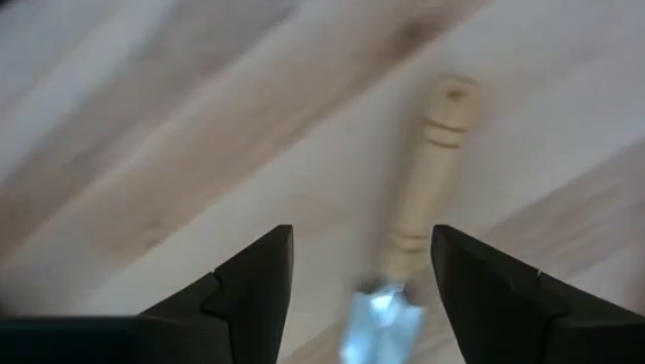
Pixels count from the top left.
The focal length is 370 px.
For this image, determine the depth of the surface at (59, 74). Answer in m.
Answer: 0.195 metres
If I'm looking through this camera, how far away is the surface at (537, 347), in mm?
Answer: 60 millimetres
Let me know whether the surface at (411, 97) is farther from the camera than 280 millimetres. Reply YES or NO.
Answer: NO
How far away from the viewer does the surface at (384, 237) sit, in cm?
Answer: 22.3 centimetres
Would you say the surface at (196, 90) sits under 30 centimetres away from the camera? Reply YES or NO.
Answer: YES
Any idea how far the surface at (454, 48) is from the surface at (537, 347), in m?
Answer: 0.162 metres
